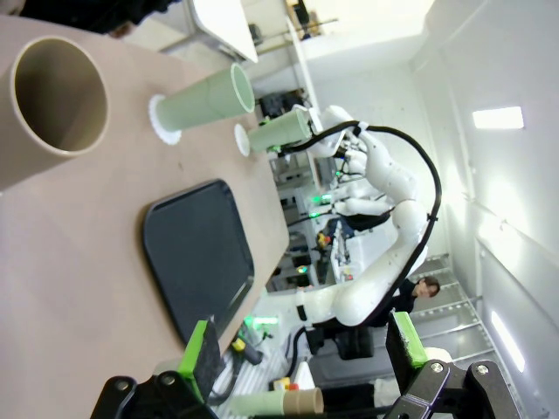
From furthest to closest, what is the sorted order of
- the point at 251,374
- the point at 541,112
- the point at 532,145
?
the point at 532,145, the point at 541,112, the point at 251,374

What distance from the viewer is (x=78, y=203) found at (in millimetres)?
329

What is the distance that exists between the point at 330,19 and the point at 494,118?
244.0cm

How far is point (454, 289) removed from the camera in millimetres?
4153

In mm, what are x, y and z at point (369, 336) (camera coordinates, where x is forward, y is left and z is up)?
(2989, -918, -1228)

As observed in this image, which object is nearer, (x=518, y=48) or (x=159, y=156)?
(x=159, y=156)

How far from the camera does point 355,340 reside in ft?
9.78

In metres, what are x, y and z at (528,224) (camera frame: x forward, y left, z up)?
(2.299, -2.293, -0.090)

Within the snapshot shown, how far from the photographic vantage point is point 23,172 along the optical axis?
0.550 feet

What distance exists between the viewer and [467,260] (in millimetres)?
3993

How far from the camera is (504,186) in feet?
8.76

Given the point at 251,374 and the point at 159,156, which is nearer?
the point at 159,156

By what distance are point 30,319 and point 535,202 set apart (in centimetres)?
311.3

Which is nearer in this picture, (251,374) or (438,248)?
(251,374)

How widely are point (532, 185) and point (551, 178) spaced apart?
321 millimetres

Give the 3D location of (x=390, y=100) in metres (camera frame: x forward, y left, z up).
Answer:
(4.563, -1.740, 1.777)

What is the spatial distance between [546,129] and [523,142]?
39.1cm

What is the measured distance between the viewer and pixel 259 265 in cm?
83.9

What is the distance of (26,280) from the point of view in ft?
0.79

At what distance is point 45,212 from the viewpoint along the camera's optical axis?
280 mm

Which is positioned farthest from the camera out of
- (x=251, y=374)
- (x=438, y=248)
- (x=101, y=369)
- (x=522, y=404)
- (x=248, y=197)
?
(x=438, y=248)

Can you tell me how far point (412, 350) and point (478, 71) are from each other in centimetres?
348.4

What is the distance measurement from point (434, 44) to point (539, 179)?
225.5cm
